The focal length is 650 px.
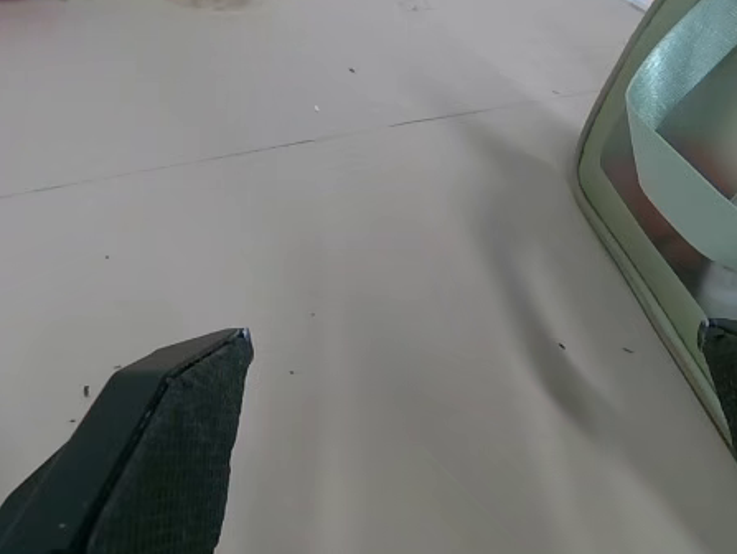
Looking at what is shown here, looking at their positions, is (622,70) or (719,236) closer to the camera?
(719,236)

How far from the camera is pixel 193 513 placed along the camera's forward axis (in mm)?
77

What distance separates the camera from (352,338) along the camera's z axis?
0.729 feet

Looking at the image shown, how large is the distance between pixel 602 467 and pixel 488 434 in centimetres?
4.2

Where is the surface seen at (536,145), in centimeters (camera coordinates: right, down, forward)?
(9.7, -7.5, 37.1)

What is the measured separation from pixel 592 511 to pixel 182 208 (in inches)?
7.06

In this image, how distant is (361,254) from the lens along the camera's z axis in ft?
0.844

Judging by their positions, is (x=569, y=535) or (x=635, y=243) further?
(x=635, y=243)

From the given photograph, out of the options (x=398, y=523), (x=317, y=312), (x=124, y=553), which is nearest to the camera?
(x=124, y=553)

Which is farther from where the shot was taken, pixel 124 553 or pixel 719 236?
pixel 719 236

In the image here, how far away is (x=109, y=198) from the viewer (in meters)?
0.242

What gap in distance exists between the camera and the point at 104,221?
0.232 m

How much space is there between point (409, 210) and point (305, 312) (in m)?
0.084

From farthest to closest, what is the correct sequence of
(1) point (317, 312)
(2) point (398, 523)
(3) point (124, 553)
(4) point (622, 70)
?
(4) point (622, 70)
(1) point (317, 312)
(2) point (398, 523)
(3) point (124, 553)

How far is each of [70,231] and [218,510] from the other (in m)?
0.166

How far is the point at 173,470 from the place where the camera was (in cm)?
7.3

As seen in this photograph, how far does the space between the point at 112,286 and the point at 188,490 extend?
148mm

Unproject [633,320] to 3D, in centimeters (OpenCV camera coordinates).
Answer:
(11.6, 1.9, 27.4)

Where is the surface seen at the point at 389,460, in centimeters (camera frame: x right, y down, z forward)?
(0.7, 5.4, 18.9)

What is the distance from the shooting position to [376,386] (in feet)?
0.687

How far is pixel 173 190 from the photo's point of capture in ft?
0.839

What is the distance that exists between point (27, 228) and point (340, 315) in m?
0.105

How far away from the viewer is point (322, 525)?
169 millimetres
